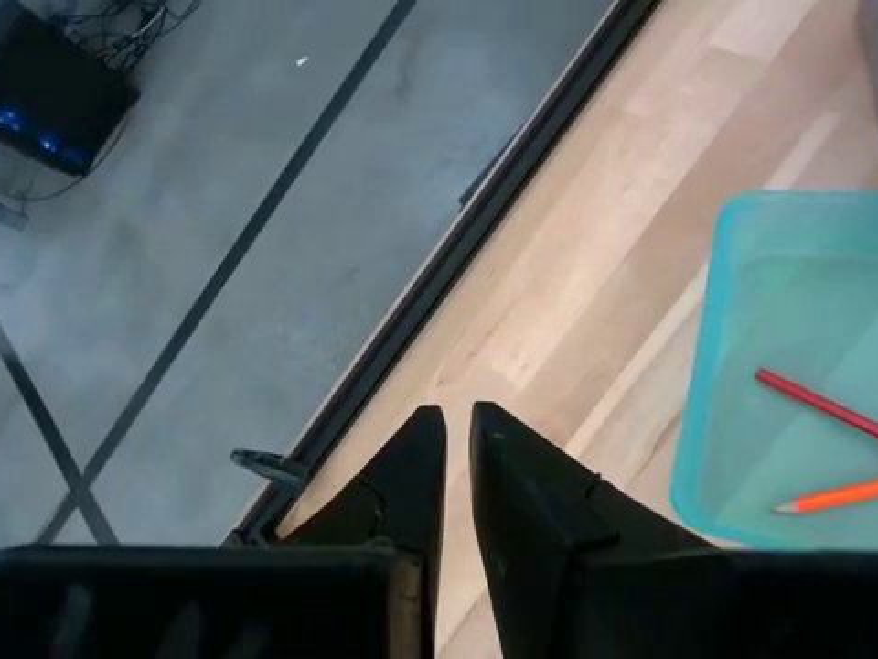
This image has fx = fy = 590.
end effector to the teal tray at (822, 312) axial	24.1 centimeters
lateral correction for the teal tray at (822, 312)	right
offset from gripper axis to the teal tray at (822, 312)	right by 24.6 centimeters; down by 5.2 centimeters
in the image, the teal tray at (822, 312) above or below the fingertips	above
